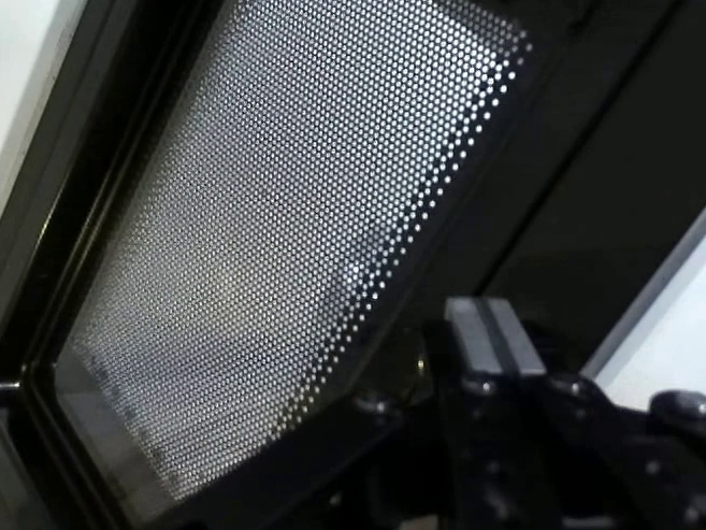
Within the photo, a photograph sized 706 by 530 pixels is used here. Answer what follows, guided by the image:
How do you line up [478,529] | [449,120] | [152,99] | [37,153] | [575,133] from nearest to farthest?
1. [478,529]
2. [575,133]
3. [449,120]
4. [152,99]
5. [37,153]

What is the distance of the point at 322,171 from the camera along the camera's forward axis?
0.741 ft

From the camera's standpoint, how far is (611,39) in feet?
0.545

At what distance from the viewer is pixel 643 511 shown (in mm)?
91

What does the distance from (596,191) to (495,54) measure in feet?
0.150

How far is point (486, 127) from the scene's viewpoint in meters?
0.187

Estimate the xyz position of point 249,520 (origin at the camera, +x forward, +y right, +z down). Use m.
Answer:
(0.094, -0.013, 0.033)

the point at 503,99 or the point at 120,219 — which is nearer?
the point at 503,99

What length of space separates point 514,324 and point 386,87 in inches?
3.44

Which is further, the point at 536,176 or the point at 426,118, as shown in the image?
the point at 426,118

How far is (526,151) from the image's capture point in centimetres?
17.9

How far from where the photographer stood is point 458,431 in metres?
0.109

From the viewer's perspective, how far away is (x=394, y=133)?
0.682ft

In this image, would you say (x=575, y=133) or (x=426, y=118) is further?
(x=426, y=118)

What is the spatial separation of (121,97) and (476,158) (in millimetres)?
164

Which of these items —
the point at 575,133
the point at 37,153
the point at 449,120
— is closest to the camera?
the point at 575,133

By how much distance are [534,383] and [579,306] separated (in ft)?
0.146

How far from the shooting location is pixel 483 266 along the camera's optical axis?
0.185 meters

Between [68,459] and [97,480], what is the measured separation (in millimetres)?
20

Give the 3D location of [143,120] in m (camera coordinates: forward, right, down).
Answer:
(0.290, -0.083, -0.057)

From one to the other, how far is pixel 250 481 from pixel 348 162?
0.133 meters

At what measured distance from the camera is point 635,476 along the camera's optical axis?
9.8cm

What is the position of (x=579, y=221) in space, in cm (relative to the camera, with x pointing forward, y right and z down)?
(16.9, 5.2, -1.0)
